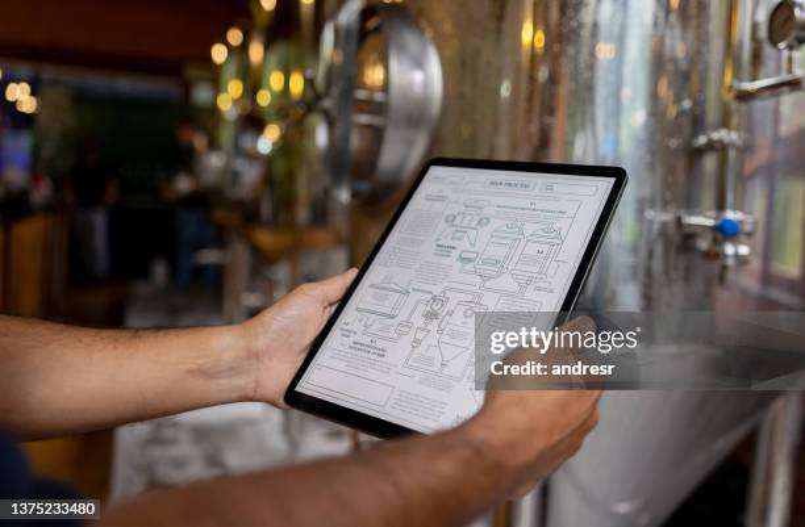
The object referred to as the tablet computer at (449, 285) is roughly 11 inches long.
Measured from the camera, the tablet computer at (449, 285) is 34 inches away.
